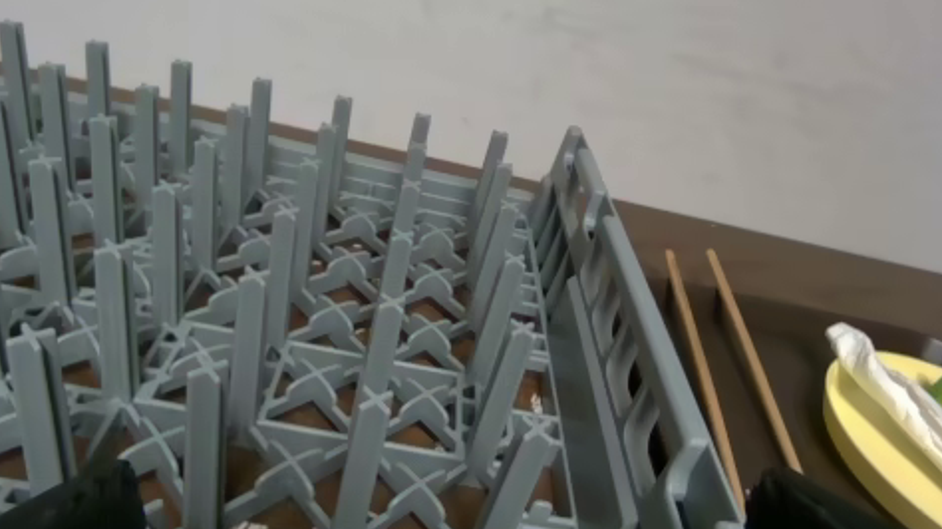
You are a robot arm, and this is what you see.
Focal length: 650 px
1. Which side of the thin wooden chopstick located at (718, 275) do I nudge, left or right, so it ends up farther from the middle of the image?
a: left b: right
a
2. If the camera were level and pointing due south, would the thin wooden chopstick located at (718, 275) be toward the west or east?
a: east b: west
b
3. To push the yellow plate located at (917, 496) out of the shot without it ever being centred, should the camera turn left or right?
a: right b: left
b
